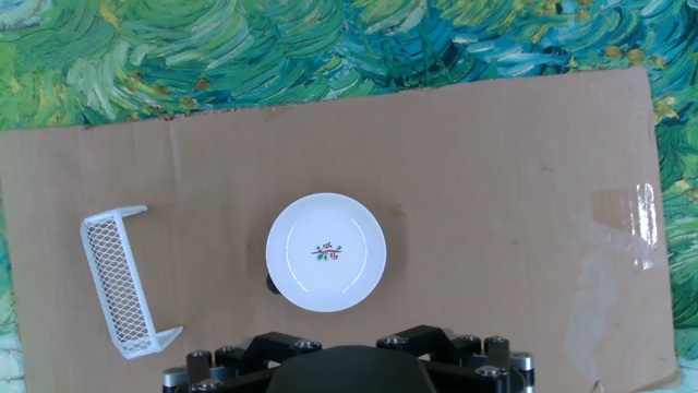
Operator: Tell me how wide the plate at (325,241) is.
A) 483 mm
B) 103 mm
C) 223 mm
Robot: B)
Operator: Guess how far the cardboard sheet at (500,170) is from the lens.
A) 790 mm
B) 444 mm
C) 1404 mm
Robot: B)
